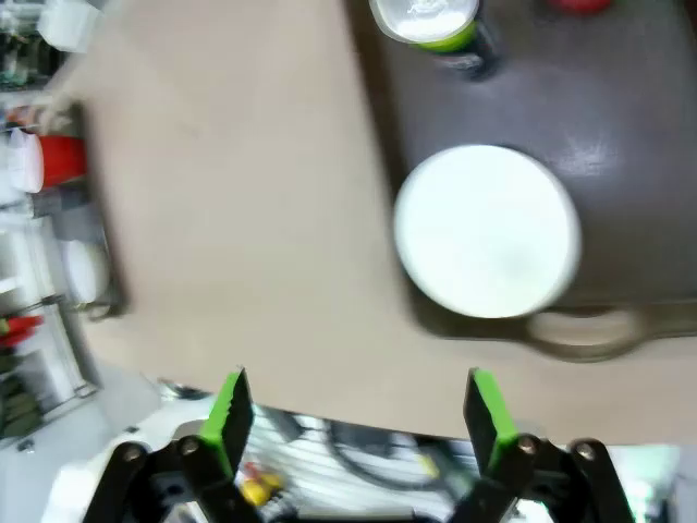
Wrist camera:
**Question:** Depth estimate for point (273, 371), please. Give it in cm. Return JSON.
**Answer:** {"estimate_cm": 46.2}

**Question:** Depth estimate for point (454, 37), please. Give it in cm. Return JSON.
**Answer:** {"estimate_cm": 16.2}

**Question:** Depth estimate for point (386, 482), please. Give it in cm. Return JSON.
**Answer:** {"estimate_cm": 64.0}

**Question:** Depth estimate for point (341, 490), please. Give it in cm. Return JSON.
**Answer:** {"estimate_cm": 71.3}

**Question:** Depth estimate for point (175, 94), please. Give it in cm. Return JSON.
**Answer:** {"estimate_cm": 40.6}

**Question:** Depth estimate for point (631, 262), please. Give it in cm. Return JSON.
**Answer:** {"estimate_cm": 24.3}

